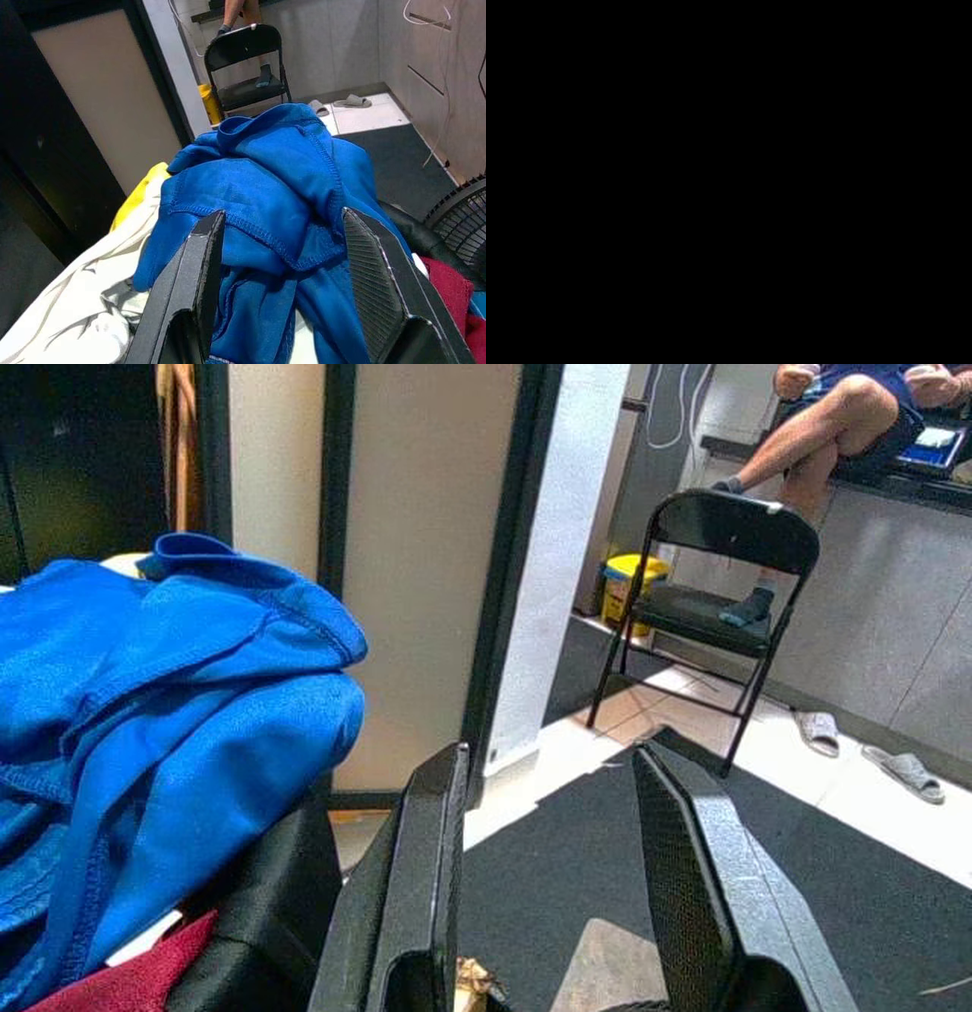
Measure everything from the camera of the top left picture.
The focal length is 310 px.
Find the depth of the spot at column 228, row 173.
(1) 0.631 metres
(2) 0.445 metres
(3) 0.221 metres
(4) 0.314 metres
3
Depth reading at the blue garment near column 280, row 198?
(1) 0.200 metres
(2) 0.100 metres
1
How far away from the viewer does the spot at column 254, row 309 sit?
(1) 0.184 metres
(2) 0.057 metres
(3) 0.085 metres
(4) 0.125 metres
1
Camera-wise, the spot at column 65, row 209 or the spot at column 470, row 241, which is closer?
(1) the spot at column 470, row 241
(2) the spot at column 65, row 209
2
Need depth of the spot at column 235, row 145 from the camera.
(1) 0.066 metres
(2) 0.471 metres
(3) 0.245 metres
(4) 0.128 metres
3
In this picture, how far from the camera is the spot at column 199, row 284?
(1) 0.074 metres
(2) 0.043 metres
1
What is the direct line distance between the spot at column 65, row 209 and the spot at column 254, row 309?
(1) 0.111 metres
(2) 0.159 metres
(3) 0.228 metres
3
